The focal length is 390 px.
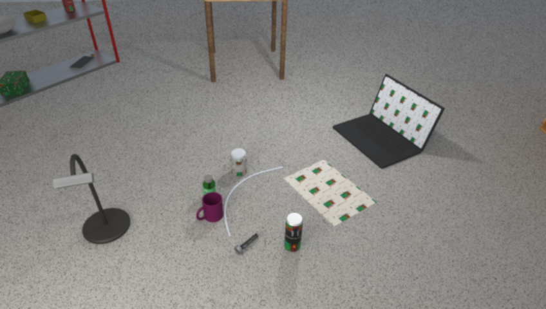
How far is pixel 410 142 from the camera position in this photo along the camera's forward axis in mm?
1702

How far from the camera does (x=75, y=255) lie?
1.22 metres

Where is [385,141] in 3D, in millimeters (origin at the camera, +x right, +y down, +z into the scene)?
(496, -58, 1708)

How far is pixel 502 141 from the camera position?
5.741 ft

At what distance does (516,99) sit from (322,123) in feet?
3.57

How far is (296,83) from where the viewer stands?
213.7 cm

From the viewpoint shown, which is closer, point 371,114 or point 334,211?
point 334,211

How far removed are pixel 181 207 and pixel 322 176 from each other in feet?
1.81

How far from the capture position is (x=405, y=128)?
1718mm

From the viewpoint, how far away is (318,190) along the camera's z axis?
4.821 ft

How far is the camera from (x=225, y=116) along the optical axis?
6.106 ft

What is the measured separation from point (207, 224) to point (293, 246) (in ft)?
1.02

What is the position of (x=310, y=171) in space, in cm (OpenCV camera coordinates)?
(15.2, 6.9, 155.6)

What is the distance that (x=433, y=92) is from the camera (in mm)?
2091

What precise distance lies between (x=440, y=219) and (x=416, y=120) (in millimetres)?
477

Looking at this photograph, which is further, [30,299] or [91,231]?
[91,231]

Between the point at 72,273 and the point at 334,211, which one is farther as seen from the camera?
the point at 334,211

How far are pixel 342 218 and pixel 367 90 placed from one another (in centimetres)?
96.5

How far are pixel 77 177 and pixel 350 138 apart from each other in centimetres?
112.8

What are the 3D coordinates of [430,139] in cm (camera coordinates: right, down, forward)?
(71.2, -6.8, 174.9)

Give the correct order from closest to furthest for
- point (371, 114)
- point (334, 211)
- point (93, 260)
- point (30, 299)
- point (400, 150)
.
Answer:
point (30, 299) < point (93, 260) < point (334, 211) < point (400, 150) < point (371, 114)

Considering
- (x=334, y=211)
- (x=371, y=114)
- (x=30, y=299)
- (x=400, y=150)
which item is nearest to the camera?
(x=30, y=299)

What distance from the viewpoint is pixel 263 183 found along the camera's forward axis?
1.49m
